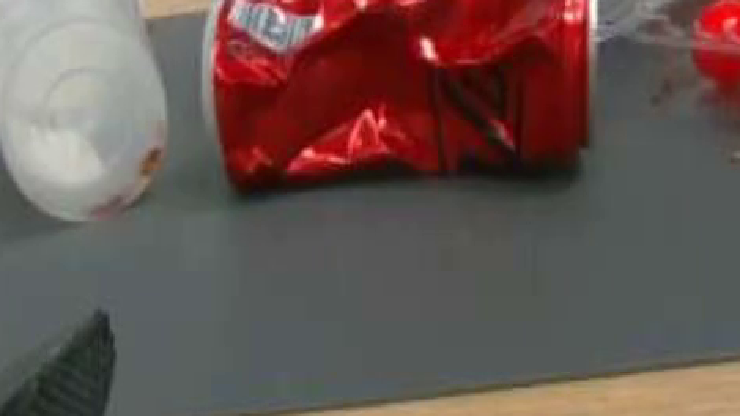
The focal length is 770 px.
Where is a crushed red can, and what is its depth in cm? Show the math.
Position in the image: (454, 78)
Endpoints: (204, 82), (589, 57)
Size in the image = √((589 − 204)² + (82 − 57)²) = 386 px
Real size ≈ 12.8 cm
Distance from the camera = focal length × real size ÷ size in the image = 770 × 12.8 ÷ 386 = 25.5 cm
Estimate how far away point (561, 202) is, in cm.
25.8
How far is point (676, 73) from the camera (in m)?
0.30
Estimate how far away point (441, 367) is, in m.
0.19
